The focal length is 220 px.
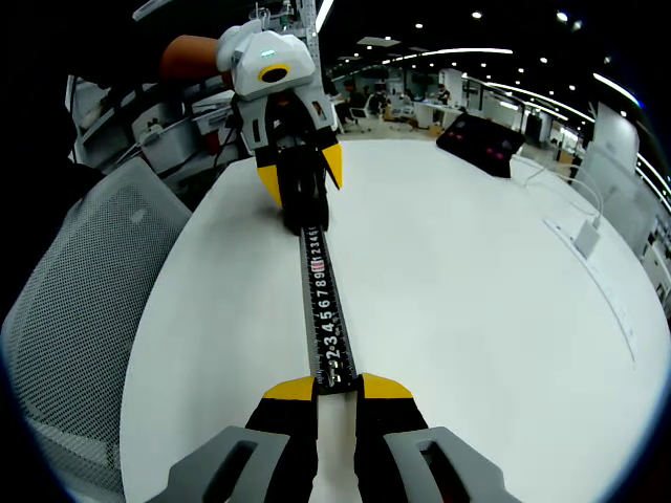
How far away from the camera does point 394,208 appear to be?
0.258 metres

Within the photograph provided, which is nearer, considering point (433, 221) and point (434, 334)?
point (434, 334)

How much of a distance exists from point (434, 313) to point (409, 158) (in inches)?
13.95

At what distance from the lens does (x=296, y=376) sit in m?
0.129

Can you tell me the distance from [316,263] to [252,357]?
9.2 centimetres

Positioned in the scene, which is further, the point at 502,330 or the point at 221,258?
the point at 221,258

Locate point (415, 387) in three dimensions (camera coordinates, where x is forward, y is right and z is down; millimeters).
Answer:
(118, 49, 75)

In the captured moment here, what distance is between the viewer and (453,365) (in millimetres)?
125

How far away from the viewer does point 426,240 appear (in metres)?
0.213

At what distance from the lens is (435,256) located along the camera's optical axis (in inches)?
7.77

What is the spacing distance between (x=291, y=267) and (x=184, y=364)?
129 millimetres

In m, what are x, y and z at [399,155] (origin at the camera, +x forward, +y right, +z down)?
(0.406, 0.128, -0.231)

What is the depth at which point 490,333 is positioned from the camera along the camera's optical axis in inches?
5.36

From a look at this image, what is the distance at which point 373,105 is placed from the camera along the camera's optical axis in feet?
11.265

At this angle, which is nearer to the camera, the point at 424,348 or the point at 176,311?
the point at 424,348

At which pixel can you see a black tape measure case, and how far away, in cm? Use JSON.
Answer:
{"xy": [301, 181], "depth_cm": 20.9}

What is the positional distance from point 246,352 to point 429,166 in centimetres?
41.4

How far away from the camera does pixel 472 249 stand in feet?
0.657
